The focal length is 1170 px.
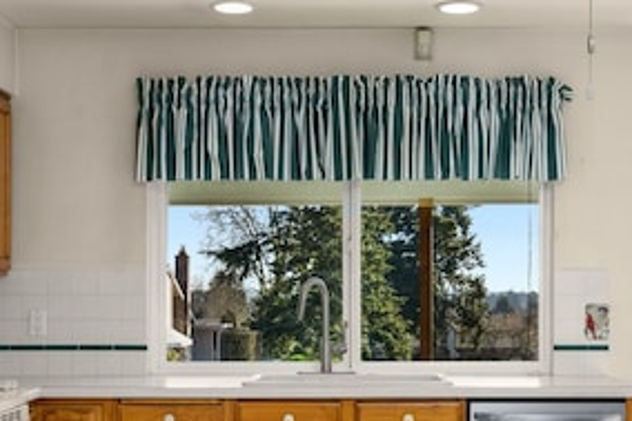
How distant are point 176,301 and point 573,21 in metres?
2.14

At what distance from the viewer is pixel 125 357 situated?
5185mm

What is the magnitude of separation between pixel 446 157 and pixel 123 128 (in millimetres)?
1434

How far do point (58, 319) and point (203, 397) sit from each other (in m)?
0.98

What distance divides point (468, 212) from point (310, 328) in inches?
34.9

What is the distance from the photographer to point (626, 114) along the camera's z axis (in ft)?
17.1

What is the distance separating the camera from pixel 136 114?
526cm

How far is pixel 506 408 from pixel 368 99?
4.94ft

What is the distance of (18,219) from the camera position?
17.2 ft

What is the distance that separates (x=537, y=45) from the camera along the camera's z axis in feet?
17.2

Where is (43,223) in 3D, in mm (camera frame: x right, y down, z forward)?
(-1206, 63, 5245)

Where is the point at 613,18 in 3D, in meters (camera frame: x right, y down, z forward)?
(1.27, -0.81, 5.00)

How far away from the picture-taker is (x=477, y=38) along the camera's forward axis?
5.24 metres

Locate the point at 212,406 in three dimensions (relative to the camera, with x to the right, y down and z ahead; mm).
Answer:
(-406, 770, 4570)

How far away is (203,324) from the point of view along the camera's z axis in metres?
5.29

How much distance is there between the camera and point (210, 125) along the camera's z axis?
516 cm

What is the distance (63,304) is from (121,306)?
256 millimetres

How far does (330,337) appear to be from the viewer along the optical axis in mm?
5194
